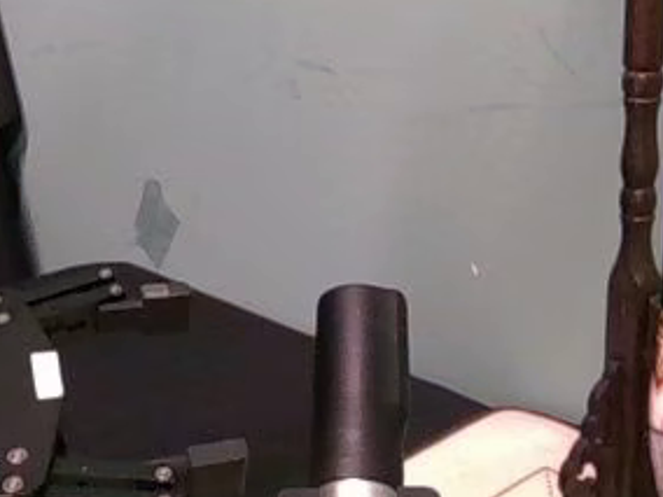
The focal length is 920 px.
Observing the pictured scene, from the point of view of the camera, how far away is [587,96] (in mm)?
452

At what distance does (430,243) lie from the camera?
55.0 cm

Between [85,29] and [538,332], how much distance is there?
1.586 ft

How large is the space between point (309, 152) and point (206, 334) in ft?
0.48

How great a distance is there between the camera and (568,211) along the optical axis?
47.8 centimetres

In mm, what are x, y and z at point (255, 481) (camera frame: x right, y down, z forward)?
(-38, 115, 457)

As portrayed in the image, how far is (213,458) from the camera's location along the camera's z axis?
0.28 meters

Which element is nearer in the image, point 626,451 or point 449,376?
point 626,451

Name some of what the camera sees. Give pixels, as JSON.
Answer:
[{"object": "marker", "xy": [360, 362]}]

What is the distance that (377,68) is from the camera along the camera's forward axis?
54.7cm

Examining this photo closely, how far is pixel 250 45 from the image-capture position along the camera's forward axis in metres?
0.63

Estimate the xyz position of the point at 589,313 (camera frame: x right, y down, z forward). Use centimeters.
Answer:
(13.5, 3.4, 48.4)

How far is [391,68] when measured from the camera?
1.769ft

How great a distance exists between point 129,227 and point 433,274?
1.156ft

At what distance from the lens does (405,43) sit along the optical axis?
1.730ft

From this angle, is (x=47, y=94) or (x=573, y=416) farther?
(x=47, y=94)

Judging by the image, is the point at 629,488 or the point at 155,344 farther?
the point at 155,344

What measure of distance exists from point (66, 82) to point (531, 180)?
19.61 inches
